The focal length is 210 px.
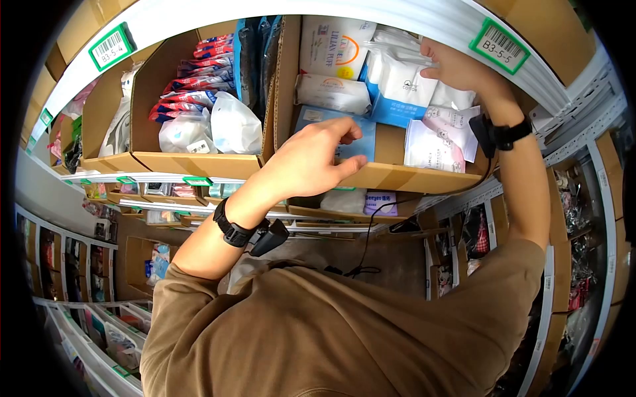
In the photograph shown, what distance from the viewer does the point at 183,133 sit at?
11.82 inches

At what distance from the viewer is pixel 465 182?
1.107 ft

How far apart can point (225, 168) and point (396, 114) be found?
1.161ft

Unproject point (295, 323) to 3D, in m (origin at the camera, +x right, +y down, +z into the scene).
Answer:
(-0.042, 0.159, 0.215)

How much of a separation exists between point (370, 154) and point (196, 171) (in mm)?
351

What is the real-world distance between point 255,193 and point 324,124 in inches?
4.60

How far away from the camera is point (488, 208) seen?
91.3cm

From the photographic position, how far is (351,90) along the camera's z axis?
396 millimetres

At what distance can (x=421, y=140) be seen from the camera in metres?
0.342

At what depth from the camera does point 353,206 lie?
659 millimetres

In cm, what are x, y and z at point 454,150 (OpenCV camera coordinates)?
(24.9, -9.0, 34.4)

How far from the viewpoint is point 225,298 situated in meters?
0.248

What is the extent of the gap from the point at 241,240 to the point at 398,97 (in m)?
0.379

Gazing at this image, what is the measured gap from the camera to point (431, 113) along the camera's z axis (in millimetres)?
381

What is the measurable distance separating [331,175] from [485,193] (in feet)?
3.804

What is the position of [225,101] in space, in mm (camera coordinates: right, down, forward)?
(-165, -150, 270)

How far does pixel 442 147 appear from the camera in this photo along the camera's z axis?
0.336 metres

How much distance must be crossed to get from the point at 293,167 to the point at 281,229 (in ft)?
0.330
